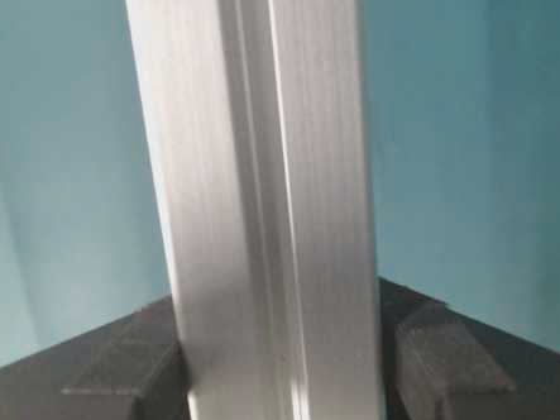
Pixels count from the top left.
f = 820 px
Does the gap between the lens and the point at (x=216, y=33) exceed 20cm?
A. No B. Yes
Answer:
A
Camera distance of the point at (x=405, y=276)?
A. 13.8cm B. 30.9cm C. 46.2cm D. 20.7cm
Answer:
C
How far off is the point at (x=407, y=81) from whoever took this picture?
A. 43.8cm B. 94.9cm
Answer:
A
What's the depth of the point at (x=239, y=165) in this frame?
A. 11.0cm B. 4.5cm C. 7.0cm
Answer:
A
Looking at this photo, what's the depth of the point at (x=221, y=30)?
A. 22.9cm B. 4.9cm C. 49.6cm D. 10.6cm
Answer:
D
